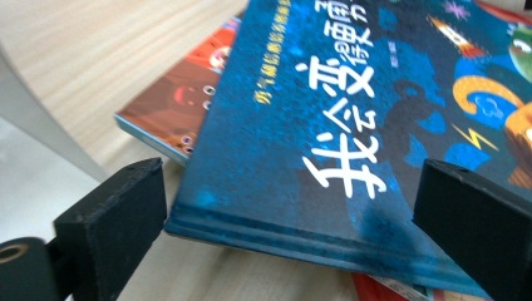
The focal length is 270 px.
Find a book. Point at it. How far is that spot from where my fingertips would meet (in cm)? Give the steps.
Where the fingertips would meet: pixel (289, 168), depth ~ 11.4 cm
Book: pixel (370, 85), depth ~ 14.1 cm
Ahead = object depth - fingertip depth = 14.1 - 11.4 = 2.7 cm
Right of the fingertips ~ 4.5 cm
Down from the fingertips ~ -4.1 cm
Straight-line distance = sqrt(ahead**2 + right**2 + down**2) = sqrt(2.7**2 + 4.5**2 + (-4.1)**2) = 6.7 cm
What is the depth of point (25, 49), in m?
0.186
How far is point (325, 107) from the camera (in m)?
0.128
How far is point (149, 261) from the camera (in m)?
0.124
